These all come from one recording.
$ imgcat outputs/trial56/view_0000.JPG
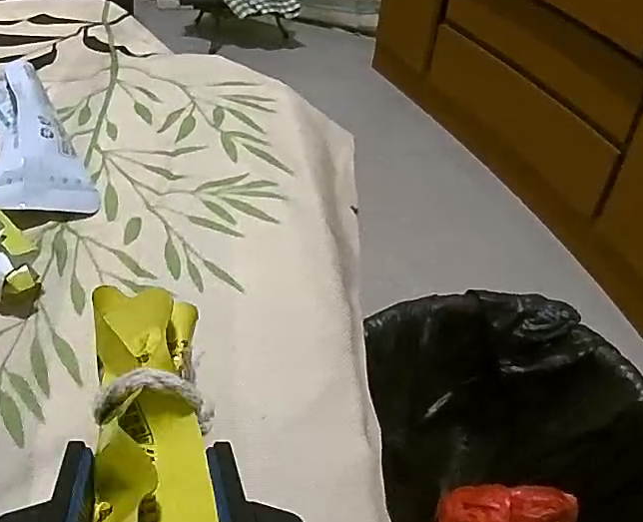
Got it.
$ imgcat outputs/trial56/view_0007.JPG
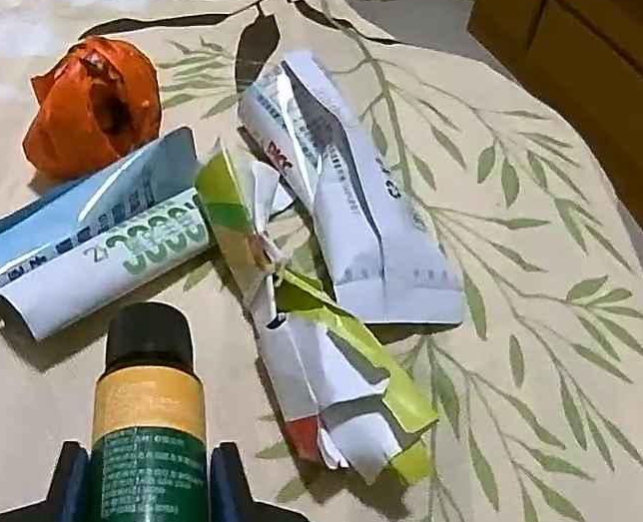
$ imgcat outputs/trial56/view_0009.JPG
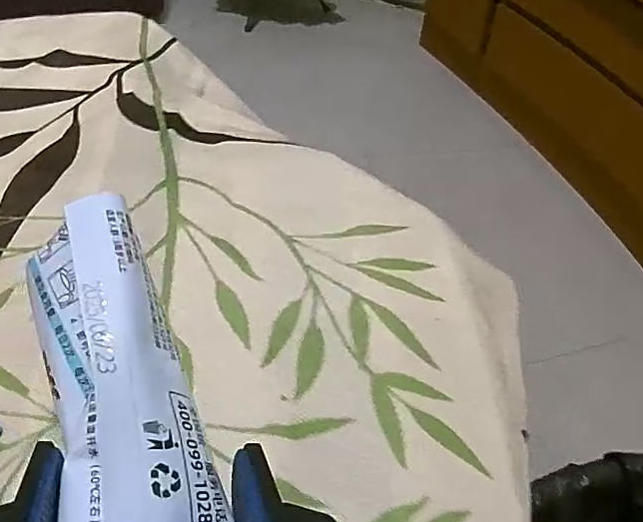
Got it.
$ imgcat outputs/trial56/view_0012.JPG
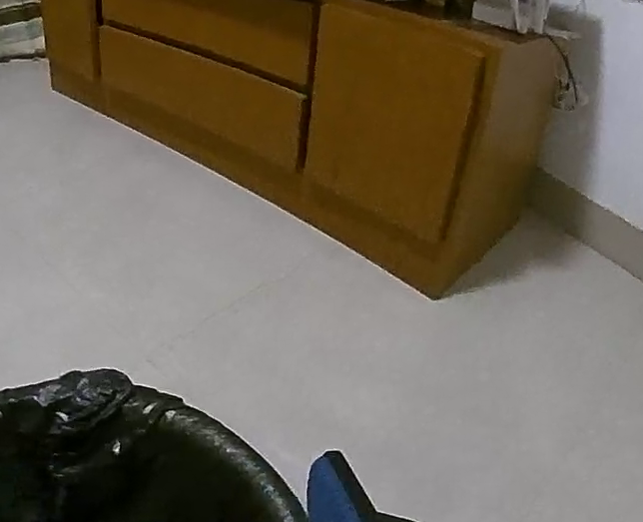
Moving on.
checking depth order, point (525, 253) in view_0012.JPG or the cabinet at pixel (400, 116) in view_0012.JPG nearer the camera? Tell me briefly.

the cabinet at pixel (400, 116) in view_0012.JPG

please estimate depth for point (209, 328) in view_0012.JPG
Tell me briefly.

Roughly 105.9 cm.

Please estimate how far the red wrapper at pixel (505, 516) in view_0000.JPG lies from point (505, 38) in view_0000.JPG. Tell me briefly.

133.9 cm or so.

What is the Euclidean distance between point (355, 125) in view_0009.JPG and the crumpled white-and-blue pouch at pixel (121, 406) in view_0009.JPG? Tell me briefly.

141.2 cm or so.

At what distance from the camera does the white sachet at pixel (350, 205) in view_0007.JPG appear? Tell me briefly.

17.2 cm.

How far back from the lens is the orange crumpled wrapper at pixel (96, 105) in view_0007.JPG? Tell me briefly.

Around 16.2 cm.

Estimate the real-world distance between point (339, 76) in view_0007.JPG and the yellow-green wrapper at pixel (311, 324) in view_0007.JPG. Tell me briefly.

Looks like 15.3 cm.

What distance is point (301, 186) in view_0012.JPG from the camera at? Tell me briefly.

That's 131.3 cm.

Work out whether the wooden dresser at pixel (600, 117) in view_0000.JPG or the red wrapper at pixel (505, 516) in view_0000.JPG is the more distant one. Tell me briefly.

The wooden dresser is further.

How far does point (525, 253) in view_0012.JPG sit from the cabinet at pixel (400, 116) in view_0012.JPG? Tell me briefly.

52.9 cm or so.

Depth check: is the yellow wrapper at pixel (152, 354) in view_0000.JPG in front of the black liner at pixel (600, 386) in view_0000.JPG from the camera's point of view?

Yes.

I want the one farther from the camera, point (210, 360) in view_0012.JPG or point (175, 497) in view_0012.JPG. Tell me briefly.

I'd go with point (210, 360) in view_0012.JPG.

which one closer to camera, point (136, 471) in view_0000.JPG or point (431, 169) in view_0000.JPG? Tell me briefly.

That would be point (136, 471) in view_0000.JPG.

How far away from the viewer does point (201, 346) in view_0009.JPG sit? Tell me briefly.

The camera is 16.9 cm from point (201, 346) in view_0009.JPG.

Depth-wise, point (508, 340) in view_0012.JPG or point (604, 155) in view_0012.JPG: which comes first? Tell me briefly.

Point (508, 340) in view_0012.JPG is in front.

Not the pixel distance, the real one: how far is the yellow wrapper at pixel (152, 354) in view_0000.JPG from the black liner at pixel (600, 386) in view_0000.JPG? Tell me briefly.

Close to 34.7 cm.

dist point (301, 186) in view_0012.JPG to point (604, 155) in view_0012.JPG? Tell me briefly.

Estimated: 76.8 cm.

